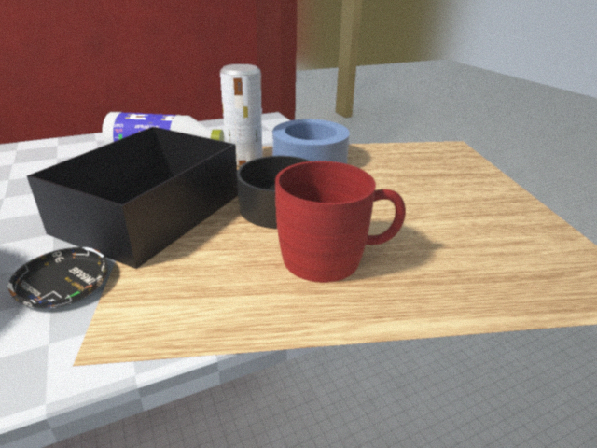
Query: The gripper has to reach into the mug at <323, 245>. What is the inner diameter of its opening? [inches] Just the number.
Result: 3
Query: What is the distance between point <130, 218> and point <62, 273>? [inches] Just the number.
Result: 3
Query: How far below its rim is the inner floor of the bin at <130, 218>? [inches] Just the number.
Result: 3
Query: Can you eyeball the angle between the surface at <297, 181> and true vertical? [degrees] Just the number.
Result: 1
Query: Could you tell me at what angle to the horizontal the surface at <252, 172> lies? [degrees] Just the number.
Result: 90
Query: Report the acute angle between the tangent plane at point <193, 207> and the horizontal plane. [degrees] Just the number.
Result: 90
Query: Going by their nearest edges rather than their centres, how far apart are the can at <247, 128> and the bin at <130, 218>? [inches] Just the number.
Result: 3
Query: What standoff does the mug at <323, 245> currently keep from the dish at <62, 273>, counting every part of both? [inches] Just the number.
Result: 6
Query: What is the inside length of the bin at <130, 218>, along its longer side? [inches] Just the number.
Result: 7
